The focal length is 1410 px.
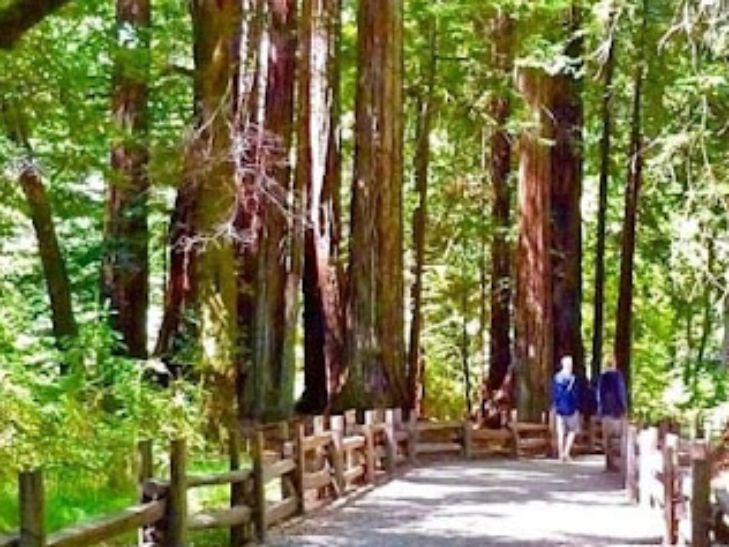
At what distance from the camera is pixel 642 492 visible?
1519 centimetres

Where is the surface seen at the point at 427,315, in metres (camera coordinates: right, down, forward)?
(1.47, 0.96, 32.71)

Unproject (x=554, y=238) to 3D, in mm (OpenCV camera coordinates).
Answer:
(3435, -627, 25427)

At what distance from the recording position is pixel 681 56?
2411cm

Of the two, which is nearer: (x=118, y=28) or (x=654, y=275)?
(x=118, y=28)

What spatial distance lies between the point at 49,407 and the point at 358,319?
23.7 ft

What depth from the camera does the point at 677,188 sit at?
2746 cm

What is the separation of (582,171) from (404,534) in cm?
1518

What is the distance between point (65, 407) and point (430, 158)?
15.4 meters

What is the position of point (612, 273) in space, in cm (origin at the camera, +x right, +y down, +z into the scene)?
(579, 0, 3290)

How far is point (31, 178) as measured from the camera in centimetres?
1912

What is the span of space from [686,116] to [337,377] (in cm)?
802

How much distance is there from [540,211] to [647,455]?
9627 mm

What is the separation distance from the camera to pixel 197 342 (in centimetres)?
1885

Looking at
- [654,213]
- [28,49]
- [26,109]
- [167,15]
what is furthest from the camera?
[654,213]

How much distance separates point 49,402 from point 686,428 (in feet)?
40.1

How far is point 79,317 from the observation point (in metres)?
20.0

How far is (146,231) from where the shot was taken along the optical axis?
20498 mm

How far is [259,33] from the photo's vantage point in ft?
65.0

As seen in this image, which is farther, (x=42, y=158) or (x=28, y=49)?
(x=42, y=158)

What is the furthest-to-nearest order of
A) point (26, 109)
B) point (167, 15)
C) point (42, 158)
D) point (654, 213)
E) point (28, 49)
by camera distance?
point (654, 213) > point (167, 15) > point (42, 158) > point (26, 109) > point (28, 49)

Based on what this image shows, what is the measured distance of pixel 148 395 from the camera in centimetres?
1668

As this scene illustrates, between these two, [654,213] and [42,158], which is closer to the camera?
[42,158]
